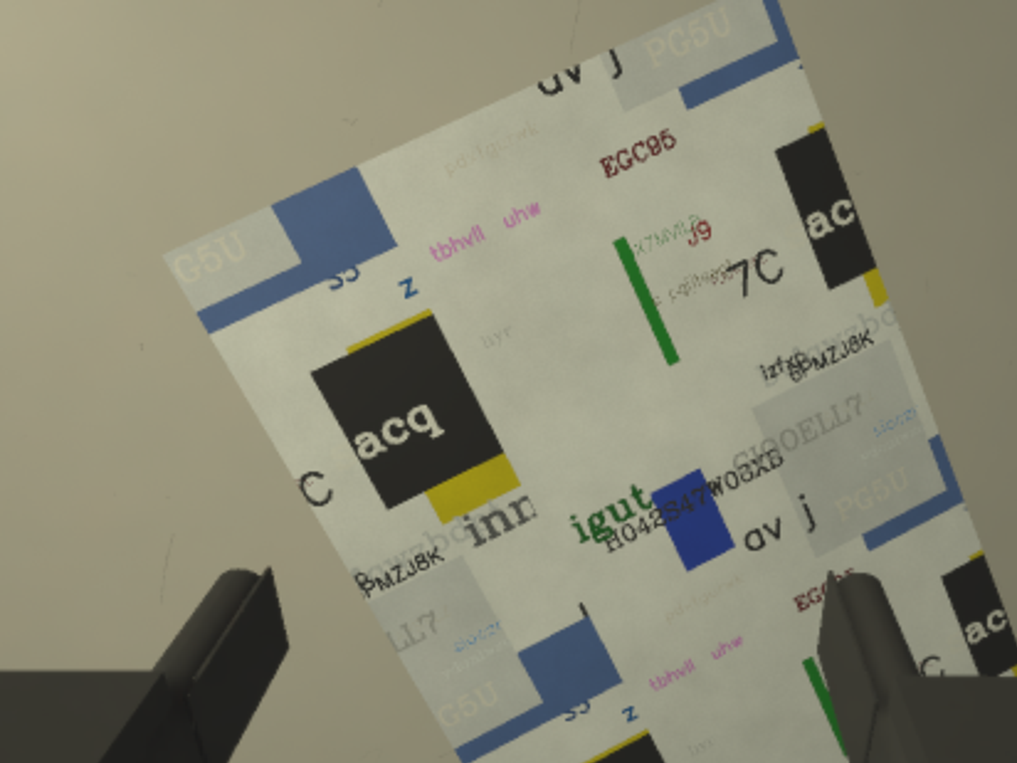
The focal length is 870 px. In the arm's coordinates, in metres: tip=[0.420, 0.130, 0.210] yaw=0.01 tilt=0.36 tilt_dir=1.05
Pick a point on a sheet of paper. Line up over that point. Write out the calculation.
Sheet of paper: pixel (613, 450)
Spot straight below the gripper: (498, 425)
Gap right in the picture ≈ 0.039 m
Gap up in the picture ≈ -0.009 m
Picture right, in the arm's axes = (cos(yaw), sin(yaw)) = (cos(0.01), sin(0.01)) = (1.000, 0.010)
Picture up, in the arm's axes = (-sin(yaw), cos(yaw)) = (-0.010, 1.000)
Move = gap right × picture right + gap up × picture up = 0.039 × (1.000, 0.010) + (-0.009) × (-0.010, 1.000) = (0.039, -0.009) m
Goal = tip + move = (0.420, 0.130) + (0.039, -0.009) = (0.459, 0.121) m
Length of the move = √(0.039² + (-0.009)²) = 0.040 m
Lined up before the move (within 0.02 m)? 0.040 ≥ 0.02, so no
